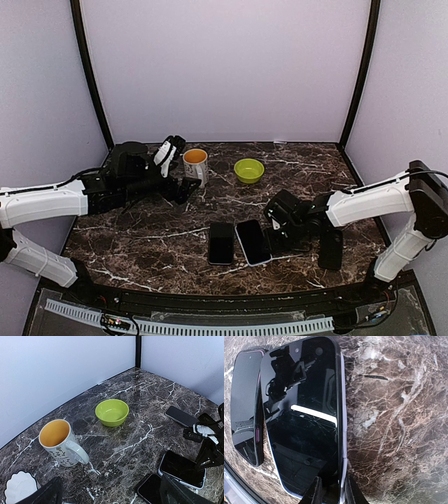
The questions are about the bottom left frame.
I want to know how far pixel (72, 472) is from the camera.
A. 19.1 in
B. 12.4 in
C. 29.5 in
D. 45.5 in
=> B
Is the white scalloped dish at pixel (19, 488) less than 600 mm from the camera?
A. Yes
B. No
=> A
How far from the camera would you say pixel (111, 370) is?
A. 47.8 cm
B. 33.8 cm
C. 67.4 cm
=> C
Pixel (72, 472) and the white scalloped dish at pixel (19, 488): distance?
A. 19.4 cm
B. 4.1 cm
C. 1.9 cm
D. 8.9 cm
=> A
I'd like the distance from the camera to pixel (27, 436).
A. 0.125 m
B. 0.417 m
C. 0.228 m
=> B
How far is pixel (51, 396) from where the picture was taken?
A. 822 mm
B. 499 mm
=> B
